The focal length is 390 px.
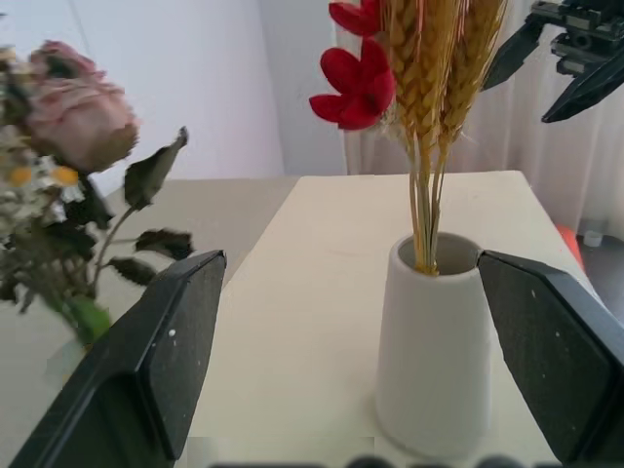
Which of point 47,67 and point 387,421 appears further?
point 387,421

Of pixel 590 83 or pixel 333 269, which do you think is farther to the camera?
pixel 333 269

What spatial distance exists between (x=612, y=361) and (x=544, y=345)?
16 mm

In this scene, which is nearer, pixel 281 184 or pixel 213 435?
pixel 213 435

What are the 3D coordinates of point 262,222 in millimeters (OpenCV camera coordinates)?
(-77, -21, 610)

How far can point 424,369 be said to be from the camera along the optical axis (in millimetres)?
217

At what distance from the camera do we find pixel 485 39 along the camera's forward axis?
0.393ft

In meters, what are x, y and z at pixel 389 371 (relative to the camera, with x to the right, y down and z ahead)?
(0.048, 0.084, 0.236)

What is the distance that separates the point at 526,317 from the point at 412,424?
0.185m

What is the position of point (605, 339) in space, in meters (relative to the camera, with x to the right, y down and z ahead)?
(0.047, 0.017, 0.060)

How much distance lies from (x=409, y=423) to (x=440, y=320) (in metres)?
0.078

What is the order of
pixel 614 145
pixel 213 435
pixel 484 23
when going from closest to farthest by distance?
pixel 484 23 → pixel 213 435 → pixel 614 145

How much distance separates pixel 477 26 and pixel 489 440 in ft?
0.864

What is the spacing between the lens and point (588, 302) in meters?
0.068

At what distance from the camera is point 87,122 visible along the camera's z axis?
16.2cm

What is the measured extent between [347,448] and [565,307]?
247 millimetres

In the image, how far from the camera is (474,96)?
13.3cm

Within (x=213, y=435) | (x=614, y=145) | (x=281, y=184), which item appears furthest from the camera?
(x=614, y=145)

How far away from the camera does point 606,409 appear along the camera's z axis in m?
0.060

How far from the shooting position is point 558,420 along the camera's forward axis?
70mm

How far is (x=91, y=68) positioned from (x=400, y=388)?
24.1cm

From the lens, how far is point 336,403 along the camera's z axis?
0.304m

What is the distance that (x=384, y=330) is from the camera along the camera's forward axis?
0.780 feet
